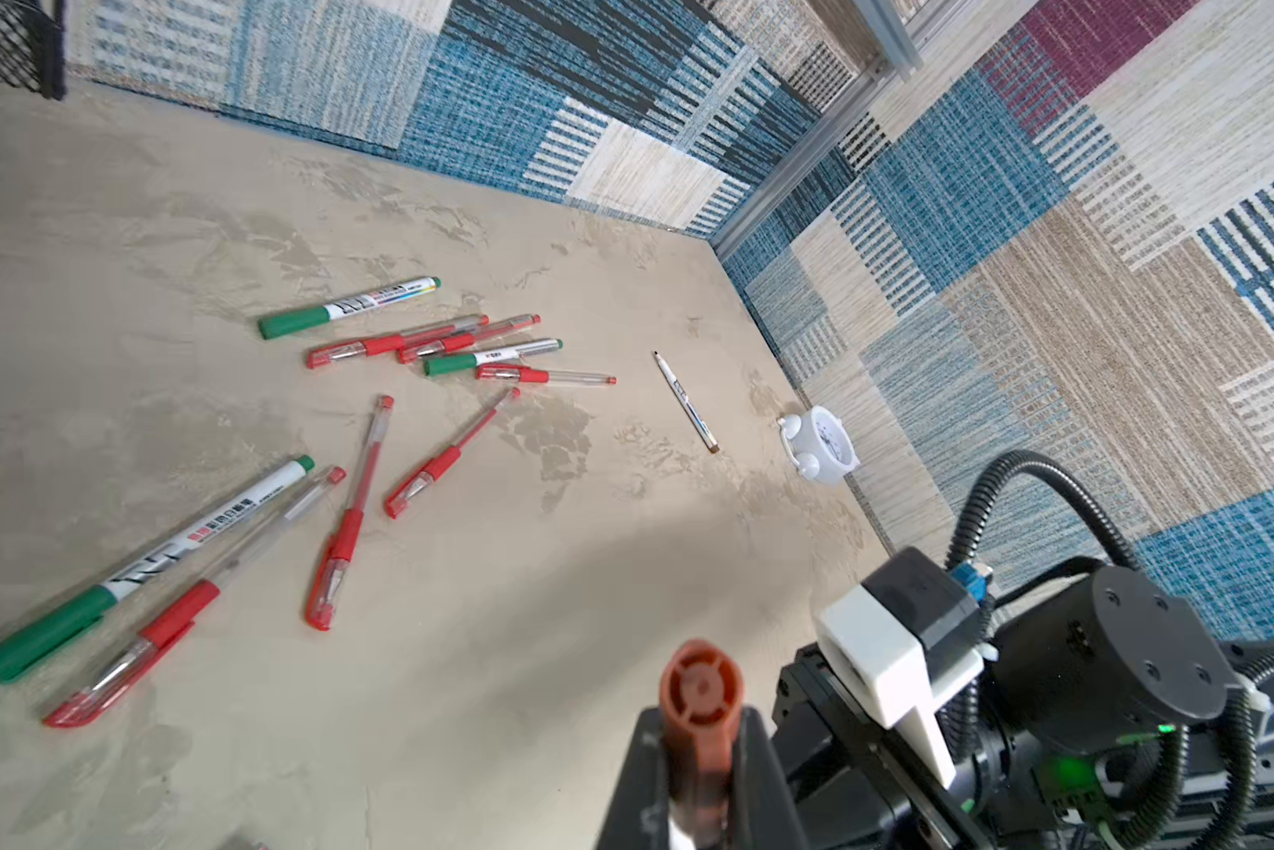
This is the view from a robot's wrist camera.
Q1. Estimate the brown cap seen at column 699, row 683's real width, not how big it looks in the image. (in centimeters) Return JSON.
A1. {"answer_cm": 1.0}

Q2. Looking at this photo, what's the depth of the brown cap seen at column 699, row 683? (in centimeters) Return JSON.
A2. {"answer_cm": 7.8}

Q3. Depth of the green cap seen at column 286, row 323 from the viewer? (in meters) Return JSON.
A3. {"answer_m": 0.339}

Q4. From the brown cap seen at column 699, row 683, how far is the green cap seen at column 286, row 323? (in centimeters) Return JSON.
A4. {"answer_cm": 38.7}

